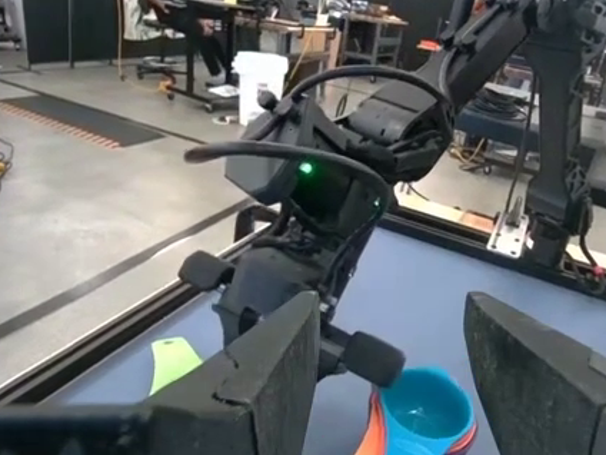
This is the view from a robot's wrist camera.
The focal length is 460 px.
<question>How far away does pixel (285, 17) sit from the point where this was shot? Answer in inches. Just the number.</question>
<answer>199.4</answer>
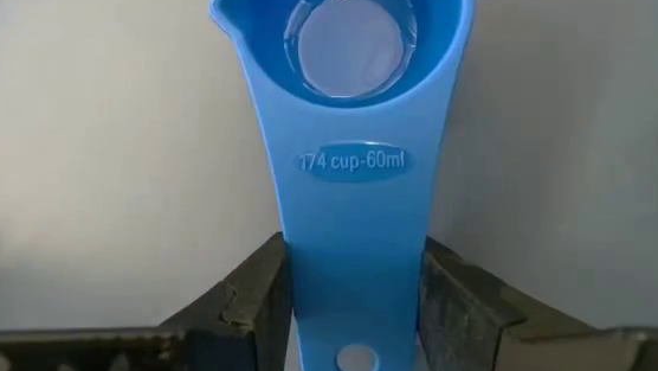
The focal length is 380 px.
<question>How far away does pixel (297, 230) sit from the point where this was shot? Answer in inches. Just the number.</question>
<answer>3.6</answer>
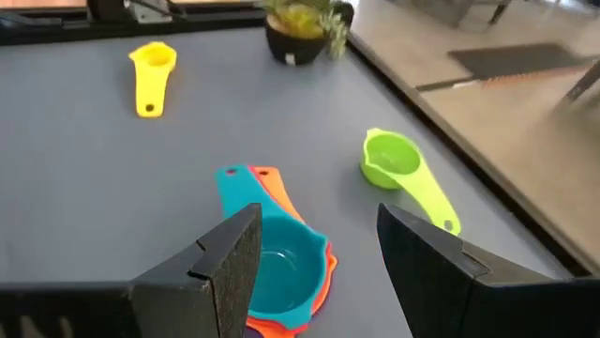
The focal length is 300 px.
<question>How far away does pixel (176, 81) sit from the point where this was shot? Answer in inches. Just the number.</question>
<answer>16.5</answer>
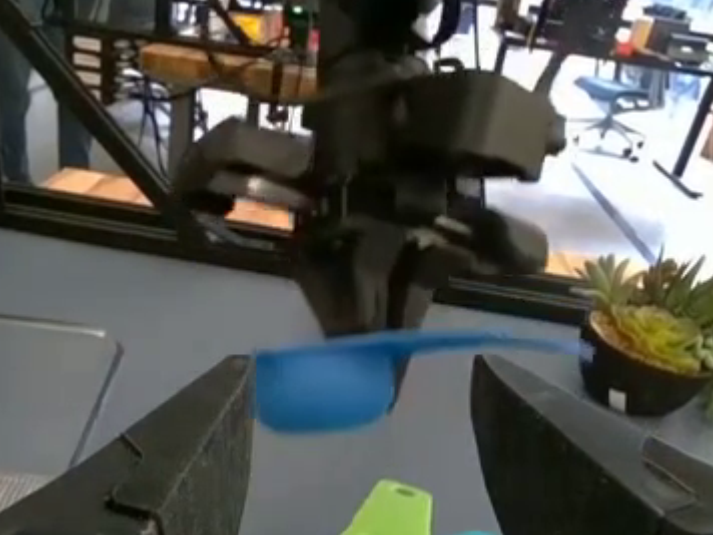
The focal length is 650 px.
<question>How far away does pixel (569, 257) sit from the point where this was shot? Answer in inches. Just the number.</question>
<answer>30.9</answer>
